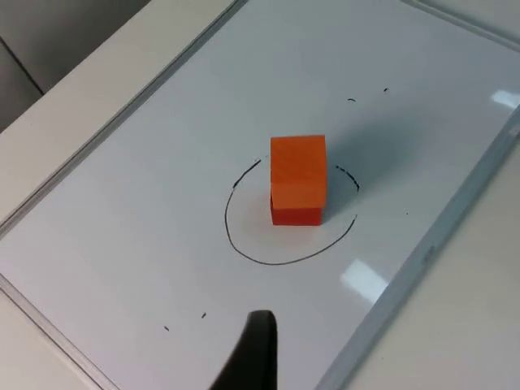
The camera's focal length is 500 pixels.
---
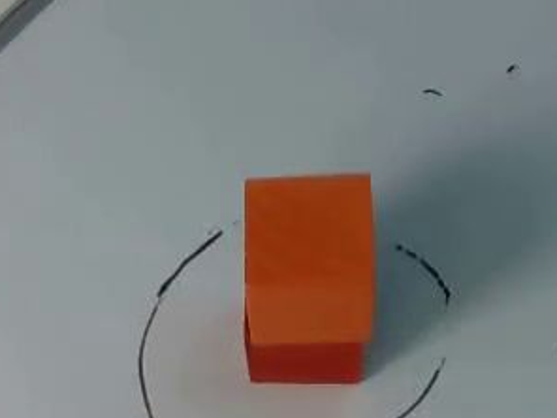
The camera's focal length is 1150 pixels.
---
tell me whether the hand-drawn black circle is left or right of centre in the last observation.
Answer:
right
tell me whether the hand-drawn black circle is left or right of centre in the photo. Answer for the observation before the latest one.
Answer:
right
